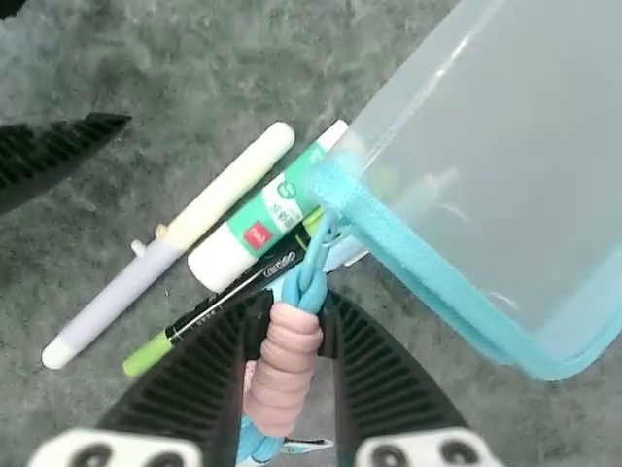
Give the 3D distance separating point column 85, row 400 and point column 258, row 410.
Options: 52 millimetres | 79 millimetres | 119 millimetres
119 millimetres
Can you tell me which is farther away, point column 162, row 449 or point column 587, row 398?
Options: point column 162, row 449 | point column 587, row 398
point column 587, row 398
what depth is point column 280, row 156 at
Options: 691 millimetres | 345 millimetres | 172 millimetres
172 millimetres
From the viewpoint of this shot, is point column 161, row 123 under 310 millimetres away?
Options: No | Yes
Yes
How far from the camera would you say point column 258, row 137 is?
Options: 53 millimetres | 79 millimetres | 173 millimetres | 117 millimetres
173 millimetres
